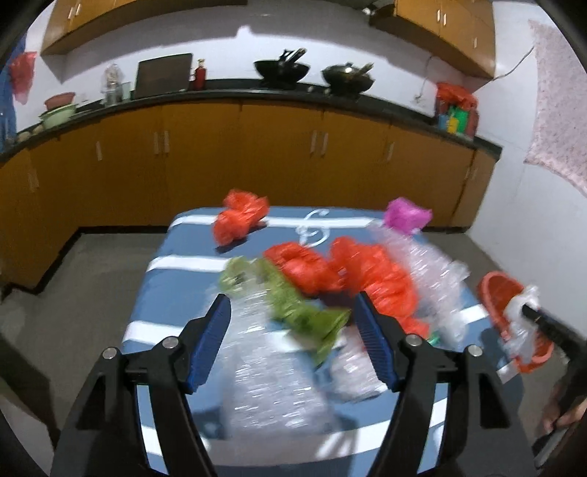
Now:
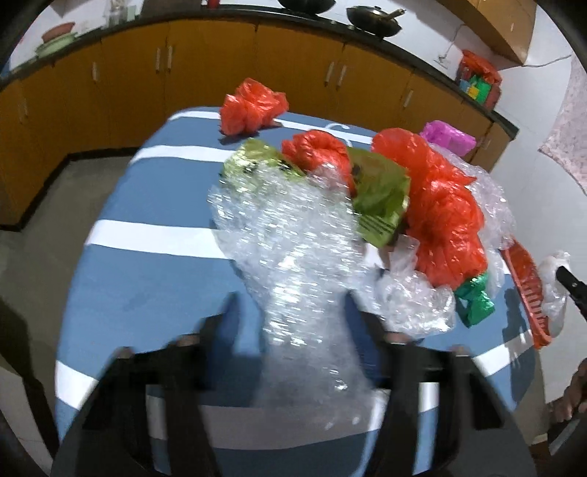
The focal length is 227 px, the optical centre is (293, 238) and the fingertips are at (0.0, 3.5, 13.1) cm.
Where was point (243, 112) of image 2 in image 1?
[231, 227]
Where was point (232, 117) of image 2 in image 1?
[222, 233]
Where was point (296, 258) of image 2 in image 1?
[272, 354]
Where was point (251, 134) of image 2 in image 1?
[241, 240]
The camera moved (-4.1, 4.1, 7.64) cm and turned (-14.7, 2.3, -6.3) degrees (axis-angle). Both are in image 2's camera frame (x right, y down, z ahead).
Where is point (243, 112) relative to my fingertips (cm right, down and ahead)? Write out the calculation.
Same point in image 1: (231, 227)
Lens distortion: too large to triangulate
Depth by eye ≈ 24.3 cm
Right of the camera ≈ -6.1 cm
Down from the camera ≈ -15.6 cm
From the fingertips = (right, down, depth) - fingertips = (-6.1, -15.6, 24.3) - (0.0, 3.5, 13.1) = (-6.1, -19.1, 11.2) cm
Would the fingertips close on that exact spot? no
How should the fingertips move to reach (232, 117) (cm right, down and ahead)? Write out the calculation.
Same point in image 1: (222, 233)
Lens distortion: too large to triangulate
Depth by eye ≈ 23.8 cm
Right of the camera ≈ -7.3 cm
Down from the camera ≈ -14.5 cm
From the fingertips = (right, down, depth) - fingertips = (-7.3, -14.5, 23.8) - (0.0, 3.5, 13.1) = (-7.3, -18.0, 10.7) cm
Would the fingertips close on that exact spot? no
